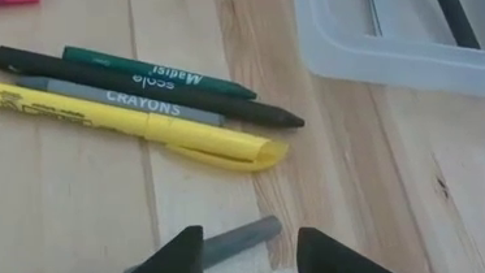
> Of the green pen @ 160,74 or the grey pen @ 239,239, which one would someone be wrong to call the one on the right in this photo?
The green pen
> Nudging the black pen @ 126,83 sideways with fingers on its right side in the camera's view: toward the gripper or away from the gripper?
Away from the gripper
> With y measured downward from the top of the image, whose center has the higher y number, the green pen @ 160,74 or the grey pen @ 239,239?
The grey pen
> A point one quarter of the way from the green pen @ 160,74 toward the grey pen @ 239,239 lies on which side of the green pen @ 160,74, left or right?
Right
